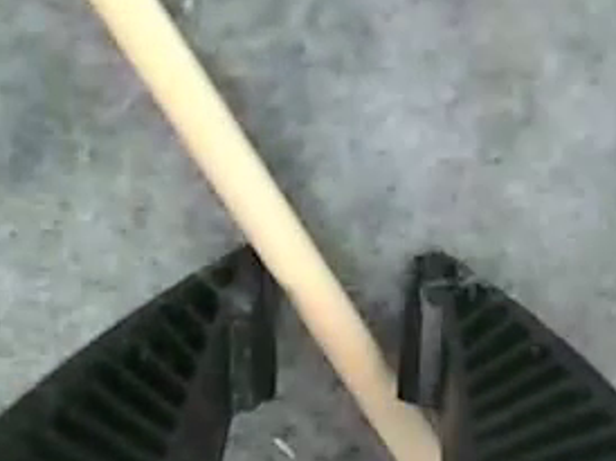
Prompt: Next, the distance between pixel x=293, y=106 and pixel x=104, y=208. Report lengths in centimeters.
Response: Best guess: 2.5 cm.

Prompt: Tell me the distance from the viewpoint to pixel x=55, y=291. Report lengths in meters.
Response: 0.121 m.

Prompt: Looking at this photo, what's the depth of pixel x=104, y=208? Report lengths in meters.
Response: 0.115 m.

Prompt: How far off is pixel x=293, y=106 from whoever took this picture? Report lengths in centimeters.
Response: Approximately 10.9 cm.

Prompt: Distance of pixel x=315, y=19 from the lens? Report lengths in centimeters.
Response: I'd say 10.4 cm.

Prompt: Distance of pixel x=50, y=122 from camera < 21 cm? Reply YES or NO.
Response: YES.

